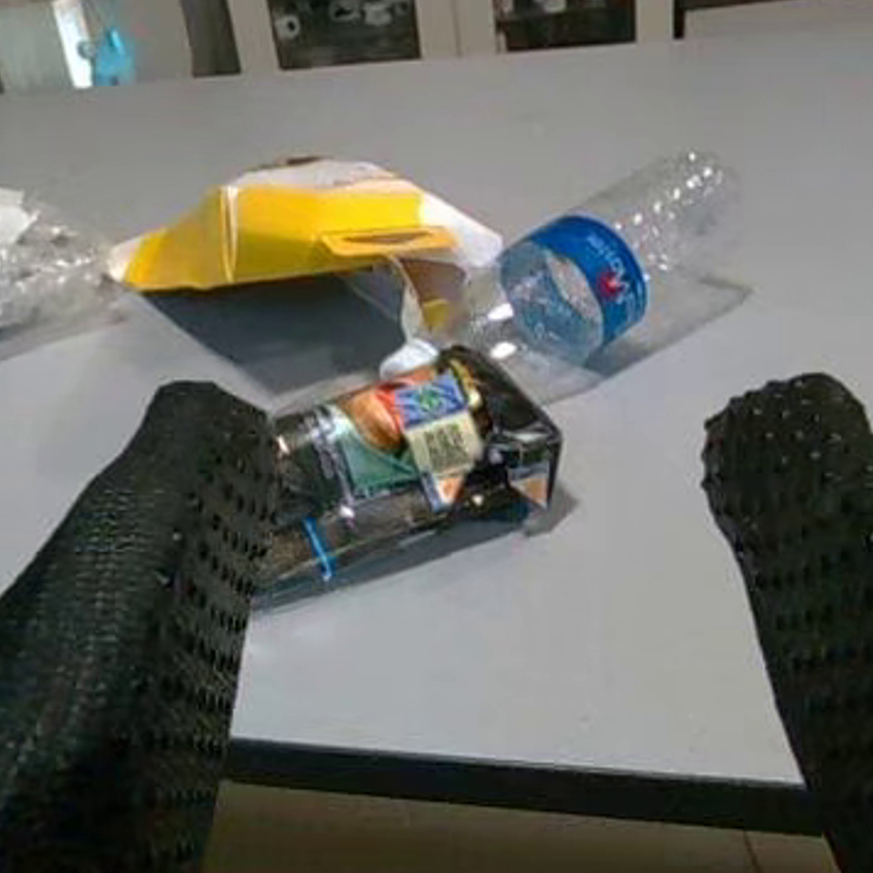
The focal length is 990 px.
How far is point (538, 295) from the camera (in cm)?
32.4
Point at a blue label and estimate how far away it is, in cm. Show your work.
Location: (579, 239)
Edge pixels: (561, 219), (636, 321)
Apparent size = √((636 - 561)² + (321 - 219)²) = 127 px
Real size ≈ 4.3 cm
Depth = focal length · real size / apparent size = 990 · 4.3 / 127 = 33.5 cm
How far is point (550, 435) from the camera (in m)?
0.264
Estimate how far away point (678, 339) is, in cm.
34.9
